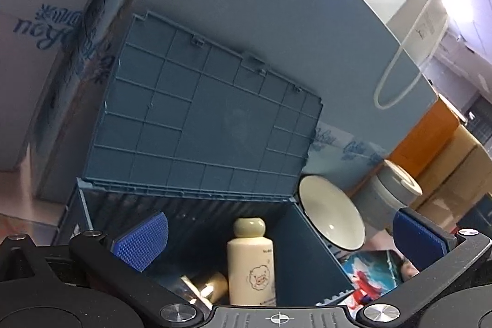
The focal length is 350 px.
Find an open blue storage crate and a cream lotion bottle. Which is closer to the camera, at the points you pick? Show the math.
Open blue storage crate: at (313, 252), depth ≈ 30.4 cm
Cream lotion bottle: at (249, 264), depth ≈ 26.7 cm
Compare the depths: 26.7 < 30.4
Closer to the camera: cream lotion bottle
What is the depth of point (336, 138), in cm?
40.0
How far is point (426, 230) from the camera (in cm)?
11.2
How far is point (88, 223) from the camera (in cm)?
15.4
